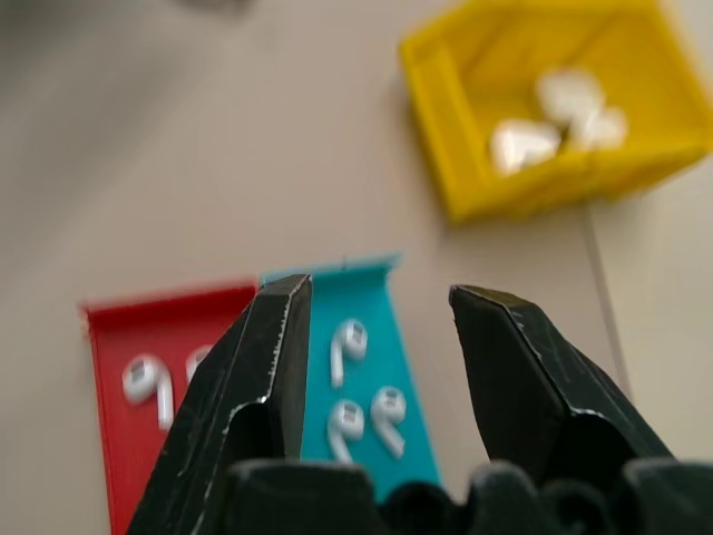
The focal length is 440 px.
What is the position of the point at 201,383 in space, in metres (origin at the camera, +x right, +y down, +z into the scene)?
(-0.021, 0.017, 0.062)

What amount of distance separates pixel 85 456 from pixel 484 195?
22.6 cm

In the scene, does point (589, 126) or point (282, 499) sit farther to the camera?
point (589, 126)

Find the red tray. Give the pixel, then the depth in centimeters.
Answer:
[117,380], 19.3 centimeters

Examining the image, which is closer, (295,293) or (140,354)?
(295,293)

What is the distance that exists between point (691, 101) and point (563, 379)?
29.7cm

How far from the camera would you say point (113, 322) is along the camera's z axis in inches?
7.74

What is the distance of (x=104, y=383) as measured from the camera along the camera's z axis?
192mm

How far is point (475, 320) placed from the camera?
0.290 feet

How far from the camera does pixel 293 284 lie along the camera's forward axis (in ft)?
0.276

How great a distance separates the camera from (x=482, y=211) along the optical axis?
259mm

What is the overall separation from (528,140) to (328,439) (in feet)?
0.744

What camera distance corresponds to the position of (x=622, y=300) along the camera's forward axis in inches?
11.82

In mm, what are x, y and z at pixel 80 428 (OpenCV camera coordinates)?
(-116, 69, 186)

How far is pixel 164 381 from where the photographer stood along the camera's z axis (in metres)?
0.192

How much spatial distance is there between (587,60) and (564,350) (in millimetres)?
322

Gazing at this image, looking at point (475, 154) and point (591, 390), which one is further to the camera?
point (475, 154)

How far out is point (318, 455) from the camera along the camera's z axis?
0.208m
